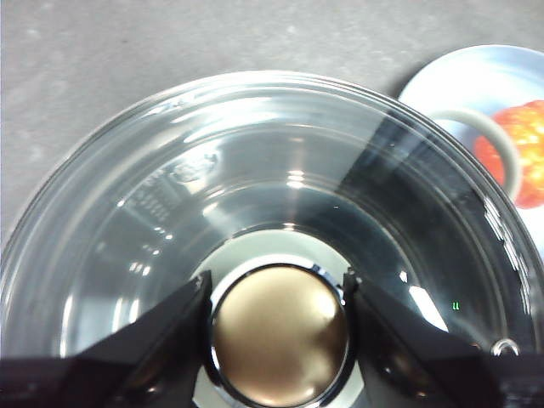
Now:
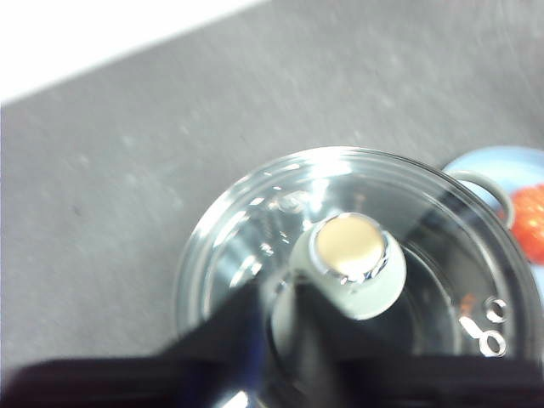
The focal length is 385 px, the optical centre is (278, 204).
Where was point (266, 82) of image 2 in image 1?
out of view
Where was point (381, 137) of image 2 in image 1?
[324, 33]
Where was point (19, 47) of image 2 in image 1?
out of view
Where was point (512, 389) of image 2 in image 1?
on the gripper
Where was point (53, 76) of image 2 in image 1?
out of view
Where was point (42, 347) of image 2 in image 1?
out of view
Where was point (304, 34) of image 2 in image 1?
out of view
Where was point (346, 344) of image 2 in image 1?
on the gripper
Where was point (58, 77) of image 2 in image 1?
out of view
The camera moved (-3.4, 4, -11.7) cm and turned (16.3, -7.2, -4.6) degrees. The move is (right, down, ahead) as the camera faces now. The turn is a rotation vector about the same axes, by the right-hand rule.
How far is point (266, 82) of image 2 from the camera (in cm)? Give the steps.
In image 1: out of view, so can't triangulate
Depth by eye ~ 59.2 cm
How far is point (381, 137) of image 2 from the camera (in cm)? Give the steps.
In image 1: (324, 33)
Lens distortion: small
Without the rotation = (324, 33) rotated by (-16.3, 7.2, 4.6) degrees = (377, 156)
Shift in y = 156 - 137 = 19 px
Pixels from centre = 156 - 204 = -48 px
Depth = (focal length * move down - pixels from centre * move ahead) / shift = (385 * 4 - (-48) * (-11.7)) / 19 = (1540 - 561.6) / 19 = 978.4 / 19 = 51.5 cm
